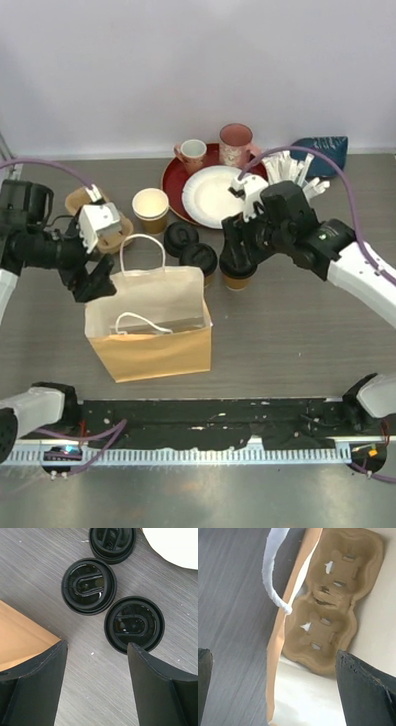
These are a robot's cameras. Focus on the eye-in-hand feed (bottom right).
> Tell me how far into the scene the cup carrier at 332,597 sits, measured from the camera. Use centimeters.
About 36.1 centimeters.
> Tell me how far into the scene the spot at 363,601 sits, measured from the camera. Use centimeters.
About 36.5 centimeters.
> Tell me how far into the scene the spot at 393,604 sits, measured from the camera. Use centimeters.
About 28.7 centimeters.
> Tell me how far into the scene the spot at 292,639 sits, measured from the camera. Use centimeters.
About 39.1 centimeters.
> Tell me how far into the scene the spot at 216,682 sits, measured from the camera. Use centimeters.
About 40.1 centimeters.
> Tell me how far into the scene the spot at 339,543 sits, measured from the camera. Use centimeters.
About 38.2 centimeters.
